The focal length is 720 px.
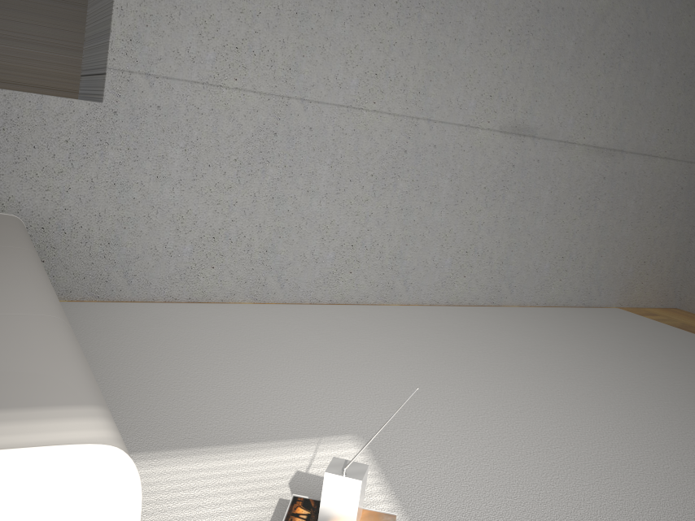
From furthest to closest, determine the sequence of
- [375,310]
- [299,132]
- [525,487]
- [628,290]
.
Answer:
1. [628,290]
2. [375,310]
3. [299,132]
4. [525,487]

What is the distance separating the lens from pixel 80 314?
3.44 m

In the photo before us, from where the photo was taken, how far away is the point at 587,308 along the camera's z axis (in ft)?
17.7

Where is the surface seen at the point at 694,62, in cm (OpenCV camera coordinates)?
(267, -153, 547)

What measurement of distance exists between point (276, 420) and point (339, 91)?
2201 mm

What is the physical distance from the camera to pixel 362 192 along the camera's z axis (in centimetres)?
433

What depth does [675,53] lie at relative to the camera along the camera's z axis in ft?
17.6

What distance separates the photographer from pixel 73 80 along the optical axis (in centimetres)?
717

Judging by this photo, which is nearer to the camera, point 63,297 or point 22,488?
point 22,488

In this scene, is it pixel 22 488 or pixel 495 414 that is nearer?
pixel 22 488

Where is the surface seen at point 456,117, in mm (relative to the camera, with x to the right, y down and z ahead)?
(692, -912, 4534)

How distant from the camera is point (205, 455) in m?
2.21

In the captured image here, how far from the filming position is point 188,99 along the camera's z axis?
371 centimetres

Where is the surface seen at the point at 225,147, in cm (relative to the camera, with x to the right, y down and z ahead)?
(-66, -61, 386)

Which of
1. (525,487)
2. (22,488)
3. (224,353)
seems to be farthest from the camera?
(224,353)

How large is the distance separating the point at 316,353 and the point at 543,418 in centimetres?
103

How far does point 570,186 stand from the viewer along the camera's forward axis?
202 inches

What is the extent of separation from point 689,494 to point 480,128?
2.75 m

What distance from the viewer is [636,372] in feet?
12.5

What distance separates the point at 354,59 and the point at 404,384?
1.97m

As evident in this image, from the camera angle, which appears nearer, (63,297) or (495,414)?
(495,414)

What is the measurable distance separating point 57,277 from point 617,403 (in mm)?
2728

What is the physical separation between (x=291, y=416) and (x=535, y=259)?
9.80 feet
